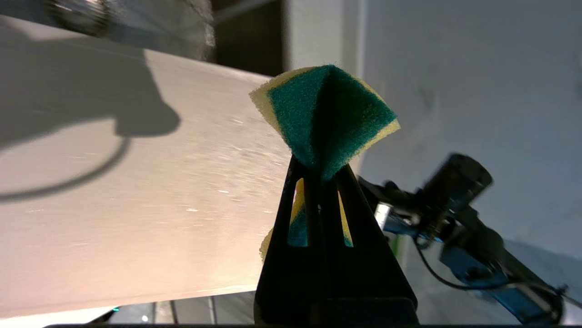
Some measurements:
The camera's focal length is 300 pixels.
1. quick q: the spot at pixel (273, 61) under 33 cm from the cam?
No
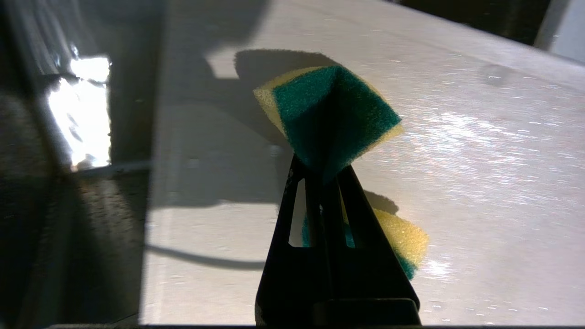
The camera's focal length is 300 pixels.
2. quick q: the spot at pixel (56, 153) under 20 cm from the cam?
No
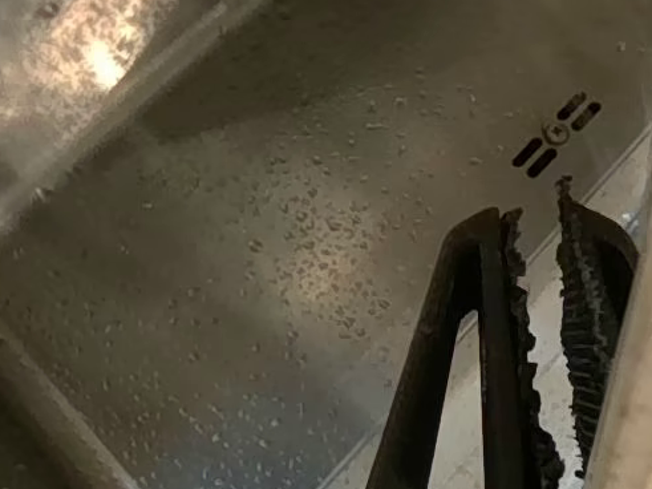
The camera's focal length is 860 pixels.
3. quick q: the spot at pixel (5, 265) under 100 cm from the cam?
Yes
